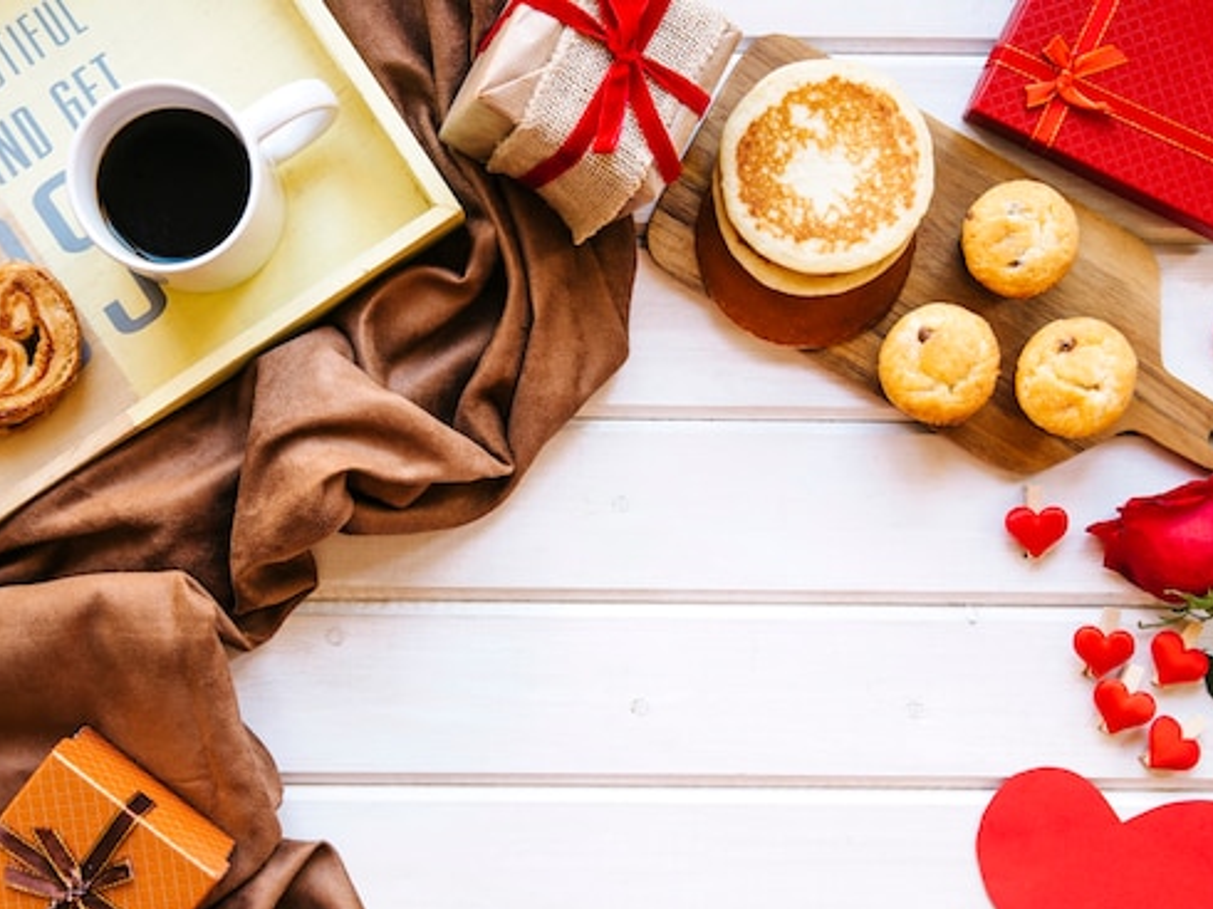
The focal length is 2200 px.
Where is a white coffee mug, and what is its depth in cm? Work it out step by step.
Pixel: (191, 177)
Edges: (75, 216), (337, 112)
Size in pixels = sqrt((337 - 75)**2 + (216 - 112)**2) = 282 px
Physical size ~ 11.9 cm
Depth = focal length * physical size / size in pixels = 2200 * 11.9 / 282 = 92.8 cm
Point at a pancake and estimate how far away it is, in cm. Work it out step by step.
Pixel: (790, 308)
Edges: (699, 271), (882, 315)
Size in pixels = sqrt((882 - 699)**2 + (315 - 271)**2) = 188 px
Physical size ~ 8.6 cm
Depth = focal length * physical size / size in pixels = 2200 * 8.6 / 188 = 100.6 cm
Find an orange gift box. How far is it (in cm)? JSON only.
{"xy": [90, 873], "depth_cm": 93.1}
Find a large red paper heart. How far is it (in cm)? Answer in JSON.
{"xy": [1117, 882], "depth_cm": 100.3}
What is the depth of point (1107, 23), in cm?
99.7
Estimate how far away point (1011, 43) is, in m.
0.998
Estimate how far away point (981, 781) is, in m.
1.018
